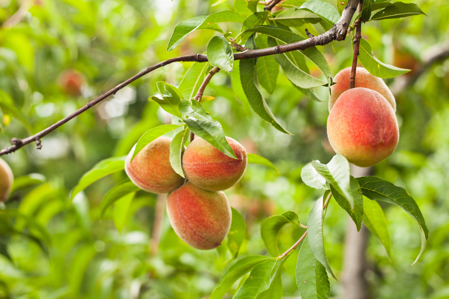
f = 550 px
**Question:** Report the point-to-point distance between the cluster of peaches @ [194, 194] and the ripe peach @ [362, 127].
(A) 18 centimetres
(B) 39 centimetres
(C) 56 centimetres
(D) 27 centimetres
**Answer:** A

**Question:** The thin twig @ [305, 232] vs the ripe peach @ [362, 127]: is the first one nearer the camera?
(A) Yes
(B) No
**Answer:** B

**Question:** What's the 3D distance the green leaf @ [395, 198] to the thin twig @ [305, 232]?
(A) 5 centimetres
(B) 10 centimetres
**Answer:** B

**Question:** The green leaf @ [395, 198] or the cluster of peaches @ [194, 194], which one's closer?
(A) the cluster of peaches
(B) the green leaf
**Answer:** B

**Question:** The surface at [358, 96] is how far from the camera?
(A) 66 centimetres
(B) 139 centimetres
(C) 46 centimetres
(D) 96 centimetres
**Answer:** C

